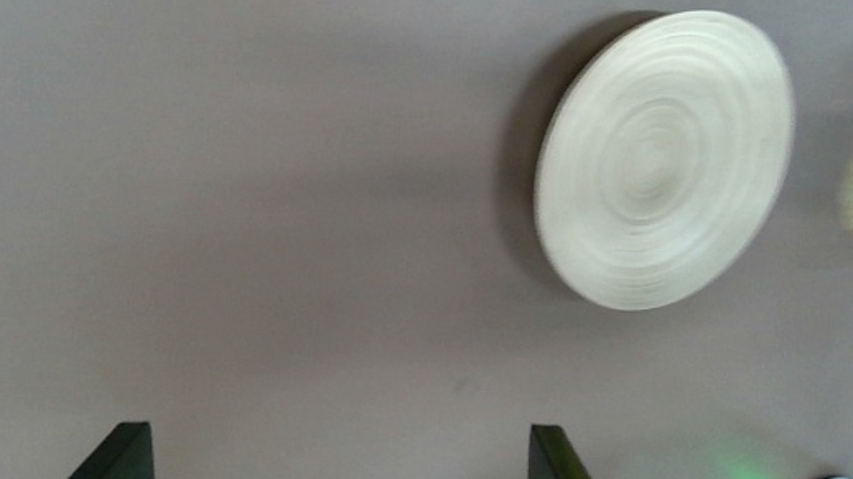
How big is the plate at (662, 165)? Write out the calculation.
Actual size ≈ 29.6 cm
Edges: (592, 300), (735, 16)
Size in pixels = √((735 − 592)² + (300 − 16)²) = 318 px
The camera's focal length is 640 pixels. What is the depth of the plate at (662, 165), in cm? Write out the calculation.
Distance = focal length × actual size / size in pixels = 640 × 29.6 / 318 = 59.6 cm
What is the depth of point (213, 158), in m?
0.510
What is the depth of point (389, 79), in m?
0.539
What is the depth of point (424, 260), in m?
0.609
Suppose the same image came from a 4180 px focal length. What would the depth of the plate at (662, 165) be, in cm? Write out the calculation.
Distance = focal length × actual size / size in pixels = 4180 × 29.6 / 318 = 389.1 cm
